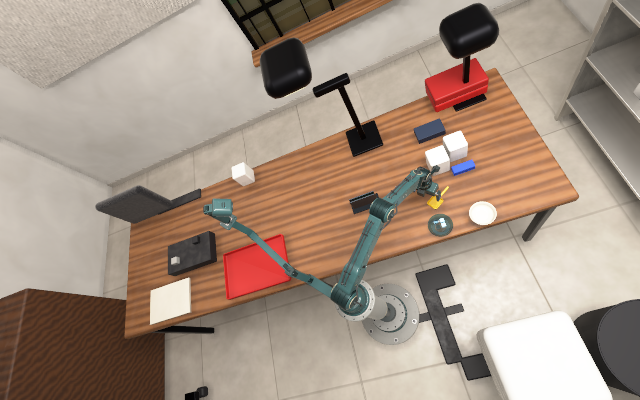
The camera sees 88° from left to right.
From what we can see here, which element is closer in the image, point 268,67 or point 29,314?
point 268,67

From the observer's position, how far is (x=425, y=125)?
171.6 centimetres

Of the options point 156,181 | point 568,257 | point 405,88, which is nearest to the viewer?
point 568,257

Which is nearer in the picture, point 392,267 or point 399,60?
point 392,267

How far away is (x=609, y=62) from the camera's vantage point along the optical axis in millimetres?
1702

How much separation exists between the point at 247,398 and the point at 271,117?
238.8 centimetres

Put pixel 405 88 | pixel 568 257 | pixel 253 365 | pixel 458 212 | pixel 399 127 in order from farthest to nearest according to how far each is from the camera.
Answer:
pixel 405 88, pixel 253 365, pixel 568 257, pixel 399 127, pixel 458 212

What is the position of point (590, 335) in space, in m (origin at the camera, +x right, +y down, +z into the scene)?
(1.243, 0.623, 1.517)

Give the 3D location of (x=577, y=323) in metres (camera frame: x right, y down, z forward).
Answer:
(1.367, 0.656, 1.752)

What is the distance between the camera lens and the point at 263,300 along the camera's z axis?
255.2 centimetres

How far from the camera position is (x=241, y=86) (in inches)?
112.67

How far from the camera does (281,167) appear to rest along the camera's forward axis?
200.0 cm

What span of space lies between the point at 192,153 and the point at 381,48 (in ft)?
6.961

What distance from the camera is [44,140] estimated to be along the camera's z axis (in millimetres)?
2926

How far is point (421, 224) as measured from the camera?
1576mm

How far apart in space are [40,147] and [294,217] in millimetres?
2710

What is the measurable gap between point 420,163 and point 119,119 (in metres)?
2.626

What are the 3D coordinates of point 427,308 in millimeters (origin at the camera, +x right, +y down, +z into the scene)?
(682, 688, 2093)

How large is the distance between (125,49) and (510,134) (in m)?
2.547

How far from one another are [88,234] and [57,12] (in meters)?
2.039

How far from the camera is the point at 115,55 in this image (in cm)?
238.2

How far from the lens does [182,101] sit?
2.869 m

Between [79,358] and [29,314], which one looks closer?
[29,314]
